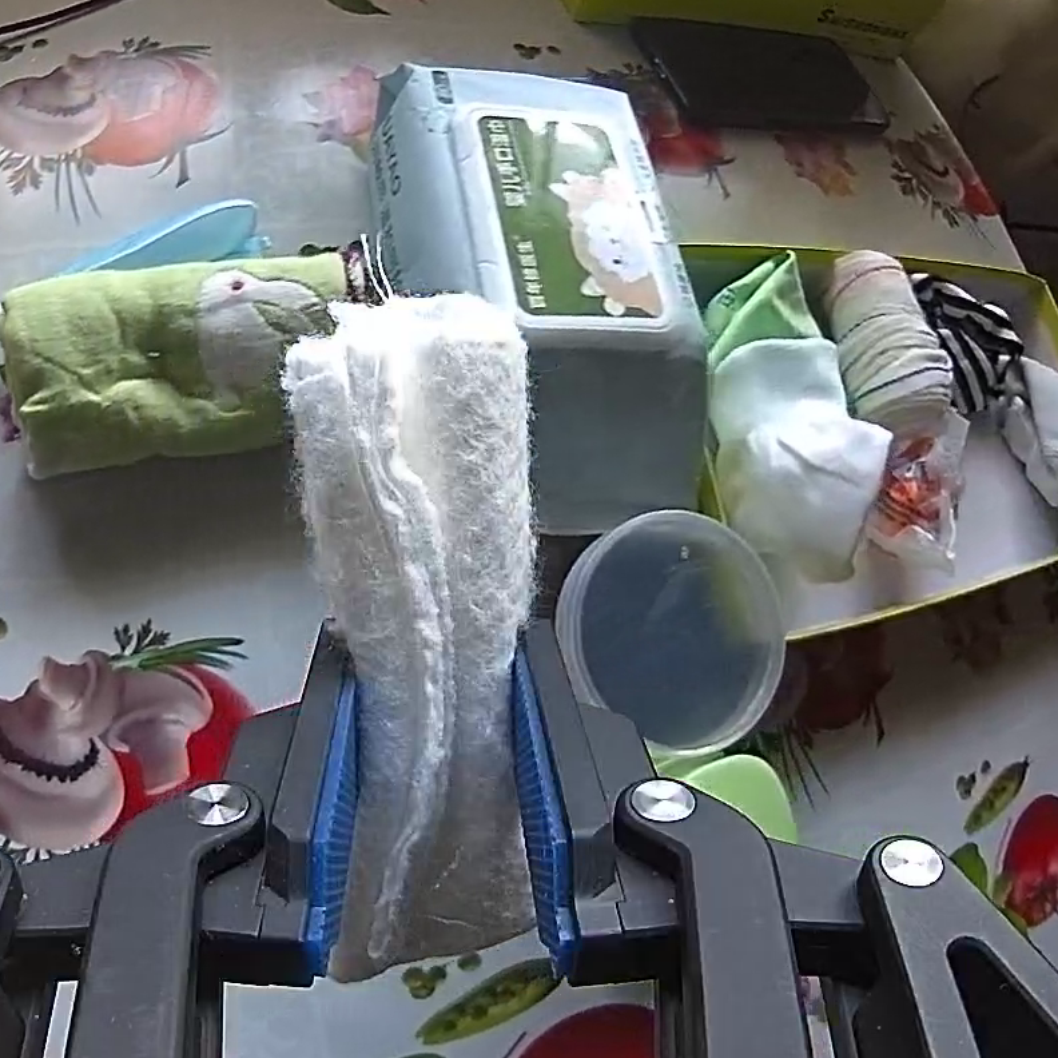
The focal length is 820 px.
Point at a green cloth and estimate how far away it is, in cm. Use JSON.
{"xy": [116, 364], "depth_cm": 22.7}
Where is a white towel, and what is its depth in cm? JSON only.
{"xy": [406, 405], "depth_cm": 11.0}
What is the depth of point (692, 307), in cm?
25.5
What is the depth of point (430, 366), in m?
0.112
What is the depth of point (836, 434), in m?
0.253
